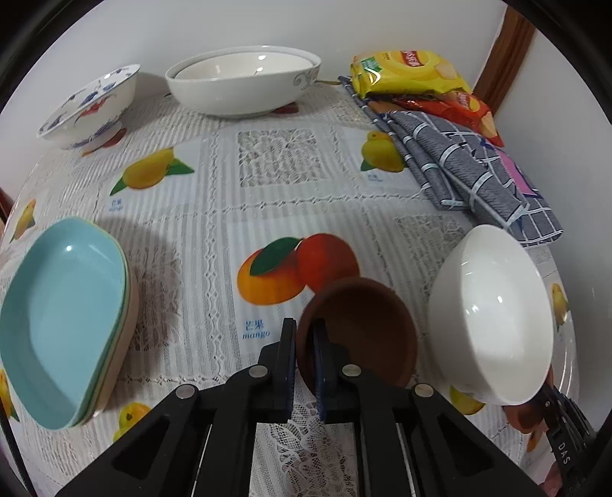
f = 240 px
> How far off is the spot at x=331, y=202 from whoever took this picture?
7.4 in
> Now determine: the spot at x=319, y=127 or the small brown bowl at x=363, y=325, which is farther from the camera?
the spot at x=319, y=127
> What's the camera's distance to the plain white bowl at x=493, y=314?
5.2 in
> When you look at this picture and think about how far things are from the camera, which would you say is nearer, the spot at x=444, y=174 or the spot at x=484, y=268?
the spot at x=484, y=268
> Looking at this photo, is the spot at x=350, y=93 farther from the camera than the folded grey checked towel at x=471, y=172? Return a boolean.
true
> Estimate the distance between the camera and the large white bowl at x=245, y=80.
6.5 in
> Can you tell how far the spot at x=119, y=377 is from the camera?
4.3 in
